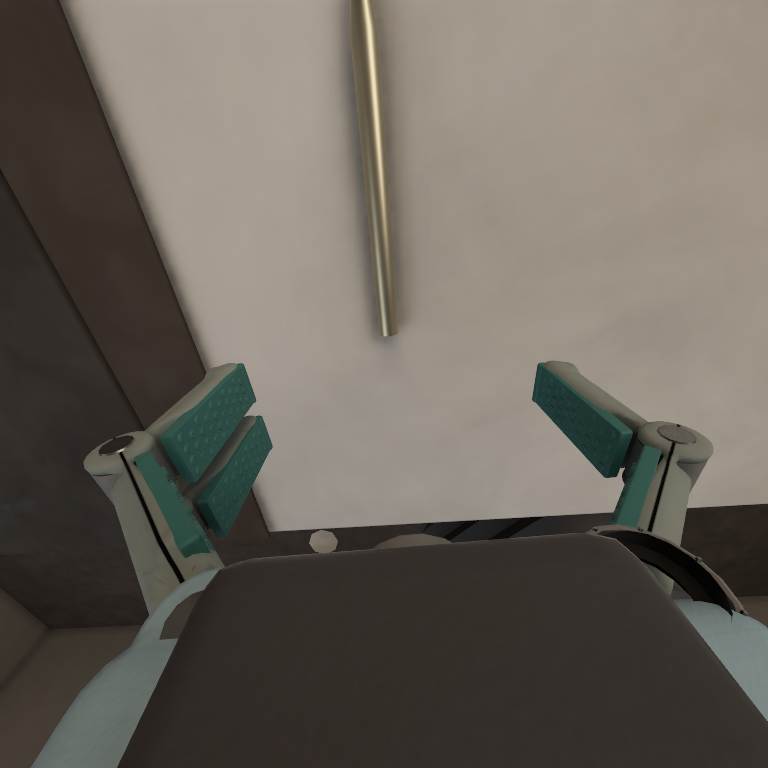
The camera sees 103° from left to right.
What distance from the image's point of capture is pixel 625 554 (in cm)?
2.0

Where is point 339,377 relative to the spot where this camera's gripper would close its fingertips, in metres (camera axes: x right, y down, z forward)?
(-0.035, -0.009, 0.075)

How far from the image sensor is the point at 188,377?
0.657 ft

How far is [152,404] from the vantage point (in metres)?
0.210

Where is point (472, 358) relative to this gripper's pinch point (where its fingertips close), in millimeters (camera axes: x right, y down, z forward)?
(54, -22, 69)

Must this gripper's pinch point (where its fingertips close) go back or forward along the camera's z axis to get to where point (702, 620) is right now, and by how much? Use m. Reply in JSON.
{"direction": "back", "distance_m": 0.099}

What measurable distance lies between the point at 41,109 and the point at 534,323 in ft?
0.885

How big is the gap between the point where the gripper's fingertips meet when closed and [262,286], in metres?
0.109

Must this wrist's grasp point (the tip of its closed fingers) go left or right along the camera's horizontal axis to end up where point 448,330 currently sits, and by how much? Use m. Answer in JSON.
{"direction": "right", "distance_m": 0.036}

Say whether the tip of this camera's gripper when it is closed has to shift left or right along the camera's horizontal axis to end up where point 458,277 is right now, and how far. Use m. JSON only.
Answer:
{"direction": "right", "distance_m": 0.039}

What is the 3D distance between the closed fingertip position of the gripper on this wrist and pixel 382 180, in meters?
0.104

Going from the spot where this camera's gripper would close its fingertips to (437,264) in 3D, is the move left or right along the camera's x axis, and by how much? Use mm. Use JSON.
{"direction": "right", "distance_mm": 26}

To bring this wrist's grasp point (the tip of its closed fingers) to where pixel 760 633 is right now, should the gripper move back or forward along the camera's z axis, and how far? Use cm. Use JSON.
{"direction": "back", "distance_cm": 10.1}

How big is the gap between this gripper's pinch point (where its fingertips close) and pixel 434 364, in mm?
79

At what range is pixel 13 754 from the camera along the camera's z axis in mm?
1396

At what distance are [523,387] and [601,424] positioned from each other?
12.5 centimetres

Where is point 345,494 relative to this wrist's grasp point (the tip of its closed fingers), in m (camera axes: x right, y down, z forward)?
(-0.038, 0.091, 0.128)

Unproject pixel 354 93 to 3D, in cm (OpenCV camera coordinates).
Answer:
(-1.4, -13.4, 13.9)

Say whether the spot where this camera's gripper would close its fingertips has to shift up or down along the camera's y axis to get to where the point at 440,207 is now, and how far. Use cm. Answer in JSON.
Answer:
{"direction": "up", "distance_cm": 9.8}

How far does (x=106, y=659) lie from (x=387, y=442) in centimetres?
260.6
